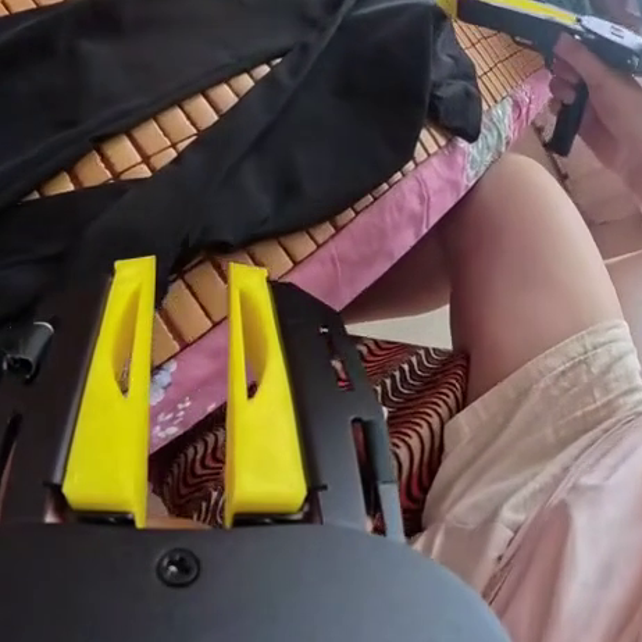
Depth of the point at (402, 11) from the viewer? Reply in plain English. Somewhere near 32.1 cm.
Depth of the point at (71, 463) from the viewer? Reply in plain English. Somewhere near 5.9 cm.
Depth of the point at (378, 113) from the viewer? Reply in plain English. Somewhere near 32.5 cm.
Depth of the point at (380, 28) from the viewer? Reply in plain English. Somewhere near 31.7 cm.
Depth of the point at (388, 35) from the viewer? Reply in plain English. Somewhere near 31.8 cm.
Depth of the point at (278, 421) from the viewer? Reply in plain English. Somewhere near 7.9 cm.
